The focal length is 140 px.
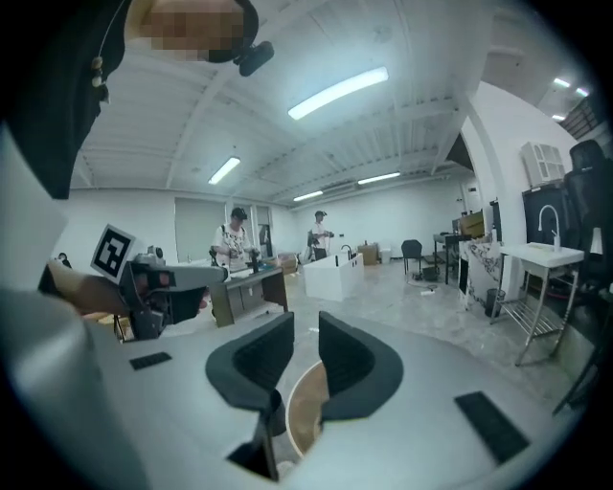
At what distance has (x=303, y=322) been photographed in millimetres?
1665

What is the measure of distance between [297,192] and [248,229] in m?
2.021

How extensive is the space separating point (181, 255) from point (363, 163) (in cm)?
525.1

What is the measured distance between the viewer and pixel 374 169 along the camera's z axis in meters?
3.357

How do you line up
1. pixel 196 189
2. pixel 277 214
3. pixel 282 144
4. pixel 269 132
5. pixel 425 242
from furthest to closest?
pixel 277 214, pixel 425 242, pixel 196 189, pixel 282 144, pixel 269 132

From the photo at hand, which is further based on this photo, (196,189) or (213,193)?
(213,193)

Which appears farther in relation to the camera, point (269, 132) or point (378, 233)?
point (378, 233)

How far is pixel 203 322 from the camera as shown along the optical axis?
1.654 metres

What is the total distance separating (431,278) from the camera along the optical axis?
7.073 ft

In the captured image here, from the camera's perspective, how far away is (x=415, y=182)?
3599mm

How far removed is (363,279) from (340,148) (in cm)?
287.3

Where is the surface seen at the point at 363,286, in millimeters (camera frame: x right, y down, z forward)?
(1113, 828, 2621)

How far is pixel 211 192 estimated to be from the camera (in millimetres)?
3700

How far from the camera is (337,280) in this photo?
85.07 inches

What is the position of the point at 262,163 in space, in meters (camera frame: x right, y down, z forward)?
(-0.973, -1.831, 2.951)

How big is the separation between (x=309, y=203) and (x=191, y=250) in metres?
4.043

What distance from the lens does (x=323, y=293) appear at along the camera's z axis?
2.326m

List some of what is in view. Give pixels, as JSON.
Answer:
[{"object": "table", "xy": [306, 415]}]
